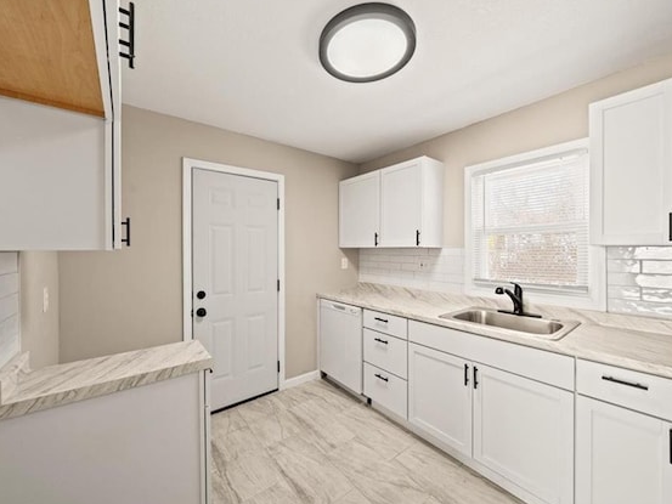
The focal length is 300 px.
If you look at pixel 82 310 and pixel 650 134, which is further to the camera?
pixel 82 310

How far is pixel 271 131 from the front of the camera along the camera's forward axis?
2.74m

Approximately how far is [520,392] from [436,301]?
3.86 feet

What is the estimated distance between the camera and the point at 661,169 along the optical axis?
60.6 inches

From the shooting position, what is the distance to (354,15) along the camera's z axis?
1.33 m

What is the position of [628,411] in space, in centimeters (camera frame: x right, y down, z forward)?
(130, 71, 139)

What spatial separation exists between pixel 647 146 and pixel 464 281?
145 centimetres

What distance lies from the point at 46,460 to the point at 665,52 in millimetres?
3523

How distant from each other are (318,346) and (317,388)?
418mm

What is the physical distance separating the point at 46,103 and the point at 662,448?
2729mm

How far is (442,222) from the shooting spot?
114 inches

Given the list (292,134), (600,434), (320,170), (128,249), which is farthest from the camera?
(320,170)

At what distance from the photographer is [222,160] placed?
2.67m

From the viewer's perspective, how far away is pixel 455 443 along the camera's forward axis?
204 cm

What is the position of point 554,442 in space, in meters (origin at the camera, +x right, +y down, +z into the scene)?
(1.13, 0.99, 1.61)

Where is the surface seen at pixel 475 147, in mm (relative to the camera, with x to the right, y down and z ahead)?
(1202, -906, 2638)

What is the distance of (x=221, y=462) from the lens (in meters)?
2.02

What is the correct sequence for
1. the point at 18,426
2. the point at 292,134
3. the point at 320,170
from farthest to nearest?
the point at 320,170, the point at 292,134, the point at 18,426

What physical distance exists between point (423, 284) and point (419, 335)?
85cm

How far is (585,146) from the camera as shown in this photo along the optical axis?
204 cm

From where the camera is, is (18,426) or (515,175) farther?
(515,175)

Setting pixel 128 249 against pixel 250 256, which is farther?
pixel 250 256

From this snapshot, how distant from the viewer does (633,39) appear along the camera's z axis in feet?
5.33
